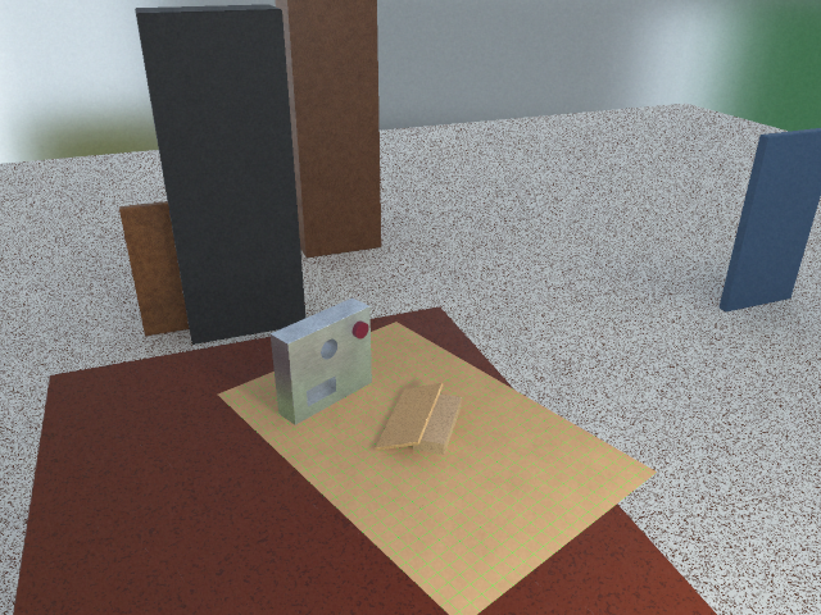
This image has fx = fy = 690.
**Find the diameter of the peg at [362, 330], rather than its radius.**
0.029 meters.

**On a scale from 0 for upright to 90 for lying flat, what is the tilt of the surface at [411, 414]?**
69 deg.

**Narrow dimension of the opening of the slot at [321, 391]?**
0.031 meters.

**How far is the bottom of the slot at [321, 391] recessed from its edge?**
0.020 meters.

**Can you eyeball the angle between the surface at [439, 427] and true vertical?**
90 deg.

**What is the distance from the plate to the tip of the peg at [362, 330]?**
0.009 meters.

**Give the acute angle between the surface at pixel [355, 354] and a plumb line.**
0 deg.

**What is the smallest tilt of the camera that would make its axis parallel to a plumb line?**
62 deg.

